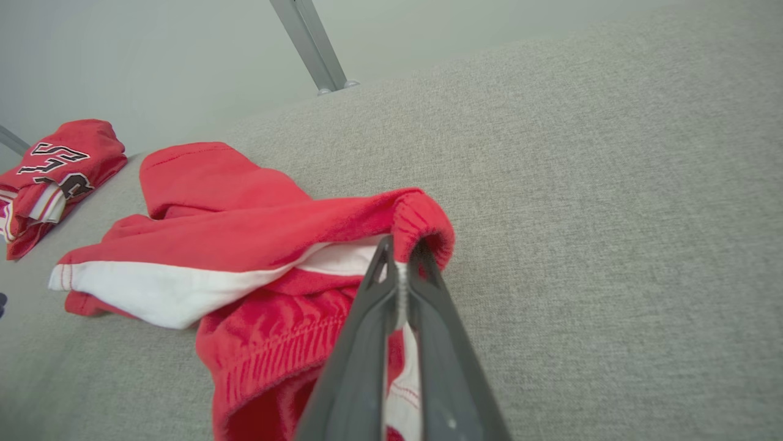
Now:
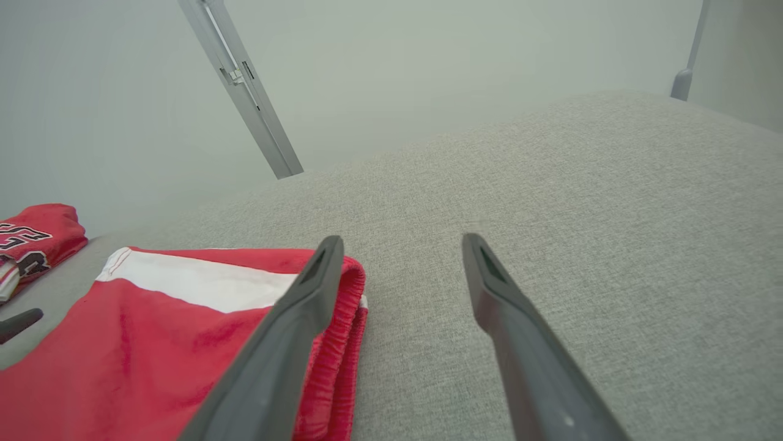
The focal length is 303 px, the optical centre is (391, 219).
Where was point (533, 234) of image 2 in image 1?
[666, 234]
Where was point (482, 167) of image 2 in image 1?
[590, 106]
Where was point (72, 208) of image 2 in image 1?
[107, 124]
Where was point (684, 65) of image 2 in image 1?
out of view
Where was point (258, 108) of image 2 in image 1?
[293, 0]
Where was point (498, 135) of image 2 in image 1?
[618, 51]
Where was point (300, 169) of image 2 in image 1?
[343, 79]
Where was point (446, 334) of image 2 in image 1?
[516, 375]
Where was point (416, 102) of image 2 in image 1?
out of view
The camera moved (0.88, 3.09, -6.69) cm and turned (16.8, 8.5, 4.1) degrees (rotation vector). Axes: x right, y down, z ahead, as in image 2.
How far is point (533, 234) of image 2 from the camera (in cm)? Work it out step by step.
Match in image 1: (666, 234)
Lens distortion: too large to triangulate
Depth ≈ 21.9 cm
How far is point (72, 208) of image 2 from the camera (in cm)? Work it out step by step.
Match in image 1: (107, 124)
Lens distortion: too large to triangulate
Depth ≈ 46.2 cm
